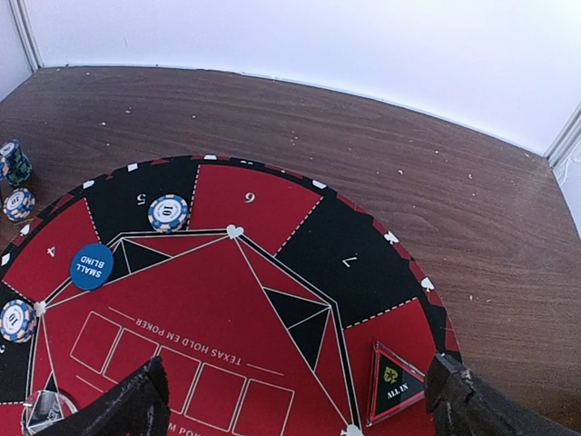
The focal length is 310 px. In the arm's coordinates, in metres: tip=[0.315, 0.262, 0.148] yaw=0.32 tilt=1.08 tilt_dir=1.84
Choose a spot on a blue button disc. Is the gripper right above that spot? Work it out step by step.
Blue button disc: at (92, 265)
Going straight down, the gripper lands at: (285, 403)
Error right in the image ~ -0.181 m
Error up in the image ~ 0.099 m
Image right, in the arm's axes = (cos(yaw), sin(yaw)) = (cos(0.32), sin(0.32)) = (0.949, 0.315)
Image up, in the arm's axes = (-sin(yaw), cos(yaw)) = (-0.315, 0.949)
Move = error right * image right + error up * image up = -0.181 * (0.949, 0.315) + 0.099 * (-0.315, 0.949) = (-0.203, 0.037) m
Target = tip + move = (0.315, 0.262) + (-0.203, 0.037) = (0.112, 0.299) m
Length of the move = sqrt((-0.203)**2 + 0.037**2) = 0.206 m
Lined up (within 0.02 m)? 0.206 >= 0.02, so no
